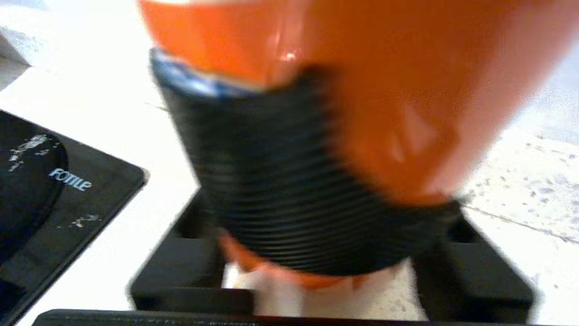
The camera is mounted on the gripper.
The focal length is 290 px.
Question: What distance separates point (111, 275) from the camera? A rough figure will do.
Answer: Roughly 5 inches.

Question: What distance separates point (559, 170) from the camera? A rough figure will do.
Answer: Roughly 5 inches.

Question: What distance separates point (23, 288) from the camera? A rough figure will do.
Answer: Roughly 5 inches.

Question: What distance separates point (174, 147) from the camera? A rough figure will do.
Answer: Roughly 7 inches.

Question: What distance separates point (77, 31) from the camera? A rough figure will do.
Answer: Roughly 8 inches.

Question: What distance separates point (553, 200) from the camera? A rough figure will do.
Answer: Roughly 5 inches.

